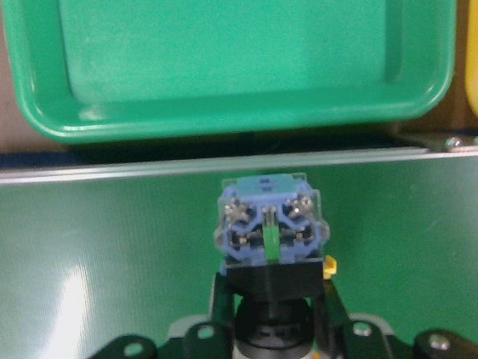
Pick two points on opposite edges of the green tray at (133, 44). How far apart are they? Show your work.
Actual size ≈ 24.9 cm
Edges: (8, 46), (452, 46)
Size in the image = 452 - 8 = 444 px
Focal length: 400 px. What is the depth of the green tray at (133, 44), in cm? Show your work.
Distance from the camera = focal length × actual size / size in the image = 400 × 24.9 / 444 = 22.4 cm
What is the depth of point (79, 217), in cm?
19.2
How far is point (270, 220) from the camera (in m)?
0.14
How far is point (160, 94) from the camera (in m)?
0.25
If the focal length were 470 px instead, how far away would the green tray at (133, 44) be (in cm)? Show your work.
Distance from the camera = focal length × actual size / size in the image = 470 × 24.9 / 444 = 26.4 cm
